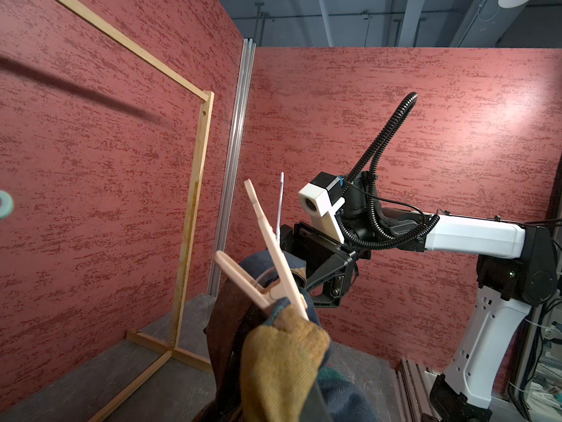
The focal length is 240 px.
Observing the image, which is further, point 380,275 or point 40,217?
point 380,275

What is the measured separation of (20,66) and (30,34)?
4.9 centimetres

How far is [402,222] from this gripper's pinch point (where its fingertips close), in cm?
32.3

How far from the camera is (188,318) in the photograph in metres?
0.774

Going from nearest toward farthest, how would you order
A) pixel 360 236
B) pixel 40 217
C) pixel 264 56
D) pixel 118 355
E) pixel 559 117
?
pixel 360 236 → pixel 40 217 → pixel 118 355 → pixel 559 117 → pixel 264 56

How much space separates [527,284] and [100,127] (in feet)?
2.688

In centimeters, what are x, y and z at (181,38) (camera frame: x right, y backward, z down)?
(-25.8, -61.6, -41.9)

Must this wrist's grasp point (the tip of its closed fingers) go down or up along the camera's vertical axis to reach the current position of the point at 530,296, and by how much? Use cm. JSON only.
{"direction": "down", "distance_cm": 8.4}

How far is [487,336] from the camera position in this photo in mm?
420

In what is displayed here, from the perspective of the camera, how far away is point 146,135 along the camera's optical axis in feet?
1.897

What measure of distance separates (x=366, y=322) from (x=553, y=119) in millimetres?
773

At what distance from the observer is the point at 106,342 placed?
591 mm

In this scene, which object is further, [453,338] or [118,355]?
[453,338]

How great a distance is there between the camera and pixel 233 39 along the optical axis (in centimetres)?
82.3

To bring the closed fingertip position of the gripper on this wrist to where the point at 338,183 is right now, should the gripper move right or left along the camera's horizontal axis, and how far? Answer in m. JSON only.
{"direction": "right", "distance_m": 0.071}

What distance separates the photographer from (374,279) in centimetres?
79.5

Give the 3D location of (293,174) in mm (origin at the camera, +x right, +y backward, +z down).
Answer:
(46, -880, -126)

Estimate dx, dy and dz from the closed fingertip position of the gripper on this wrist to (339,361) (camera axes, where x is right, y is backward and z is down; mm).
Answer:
(175, -612, 372)

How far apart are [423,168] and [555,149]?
1.075ft

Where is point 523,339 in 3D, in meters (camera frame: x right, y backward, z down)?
(0.685, -0.655, 0.340)

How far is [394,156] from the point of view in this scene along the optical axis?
767 mm

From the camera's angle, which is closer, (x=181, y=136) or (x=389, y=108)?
(x=181, y=136)

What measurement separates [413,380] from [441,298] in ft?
2.759

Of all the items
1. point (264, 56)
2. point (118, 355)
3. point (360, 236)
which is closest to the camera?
point (360, 236)

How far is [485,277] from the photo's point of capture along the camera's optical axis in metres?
0.443

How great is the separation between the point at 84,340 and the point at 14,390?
0.113 metres

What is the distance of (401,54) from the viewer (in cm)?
75.3
